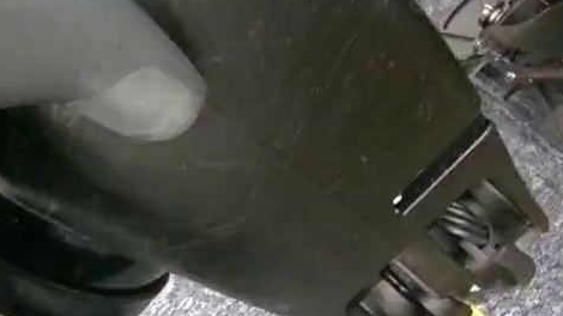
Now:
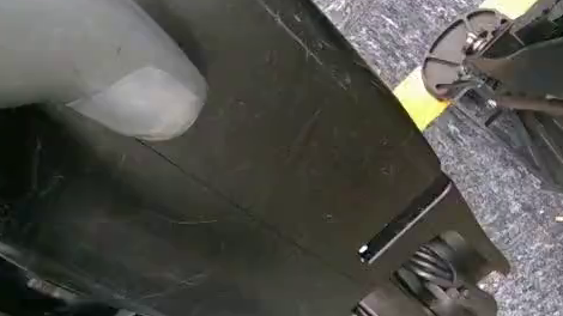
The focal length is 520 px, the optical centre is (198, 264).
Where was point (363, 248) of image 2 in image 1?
[398, 198]
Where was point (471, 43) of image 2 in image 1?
[487, 15]
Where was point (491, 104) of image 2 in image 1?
[510, 77]
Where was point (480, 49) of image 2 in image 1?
[497, 20]
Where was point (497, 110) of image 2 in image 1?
[516, 84]
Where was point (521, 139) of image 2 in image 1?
[542, 112]
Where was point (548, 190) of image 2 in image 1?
out of view
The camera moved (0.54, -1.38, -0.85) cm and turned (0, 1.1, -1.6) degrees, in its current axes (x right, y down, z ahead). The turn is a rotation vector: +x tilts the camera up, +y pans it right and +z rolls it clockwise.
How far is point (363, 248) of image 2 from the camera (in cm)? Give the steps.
Same point in image 1: (398, 198)
Lens distortion: small
With the camera's turn undone = (398, 198) rotated by (0, -1.1, 1.6) degrees = (388, 204)
Disparity in y = 204 - 248 = -44 px
Pixels from centre = 204 - 264 = -60 px
Depth = (focal length * move down - pixels from centre * move ahead) / disparity = (520 * (-1.38) - (-60) * (-0.85)) / (-44) = (-717.6 - 51) / (-44) = -768.6 / (-44) = 17.5 cm
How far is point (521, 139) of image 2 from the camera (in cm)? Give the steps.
Same point in image 1: (542, 112)
Lens distortion: small
With the camera's turn undone = (542, 112) rotated by (0, -1.1, 1.6) degrees = (532, 123)
Disparity in y = 123 - 139 = -16 px
Pixels from centre = 123 - 264 = -141 px
Depth = (focal length * move down - pixels from centre * move ahead) / disparity = (520 * (-1.38) - (-141) * (-0.85)) / (-16) = (-717.6 - 119.85) / (-16) = -837.45 / (-16) = 52.3 cm
